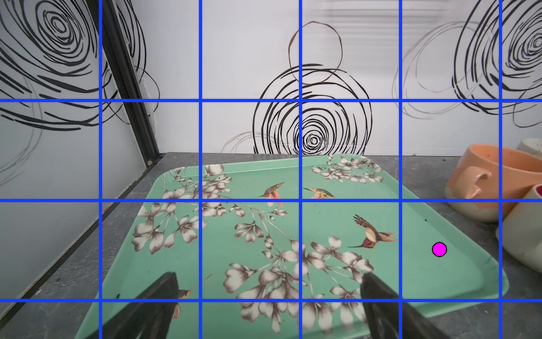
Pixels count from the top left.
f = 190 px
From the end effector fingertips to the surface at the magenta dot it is 11.3 in.
